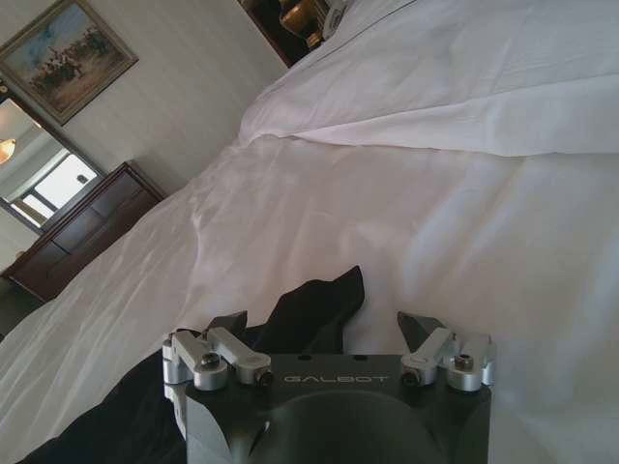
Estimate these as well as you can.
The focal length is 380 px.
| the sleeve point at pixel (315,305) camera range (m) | 0.222 |
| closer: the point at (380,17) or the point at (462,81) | point at (462,81) |
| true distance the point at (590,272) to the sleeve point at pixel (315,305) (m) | 0.132 |
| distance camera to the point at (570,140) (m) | 0.175 |
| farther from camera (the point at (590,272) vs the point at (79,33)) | point at (79,33) |
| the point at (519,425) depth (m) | 0.125 |
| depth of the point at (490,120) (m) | 0.216 |
